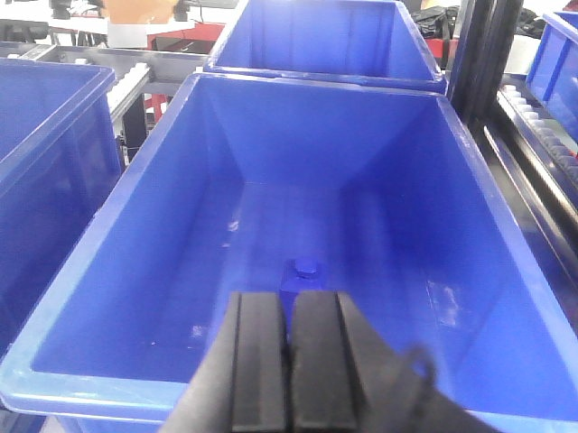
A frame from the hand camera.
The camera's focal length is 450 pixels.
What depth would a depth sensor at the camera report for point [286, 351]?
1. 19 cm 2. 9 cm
2. 9 cm
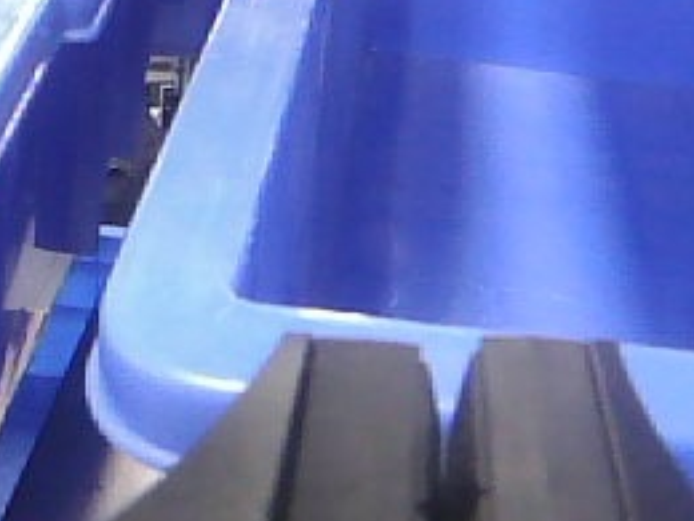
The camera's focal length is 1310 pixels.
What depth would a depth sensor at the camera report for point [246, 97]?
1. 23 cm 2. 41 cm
1. 23 cm
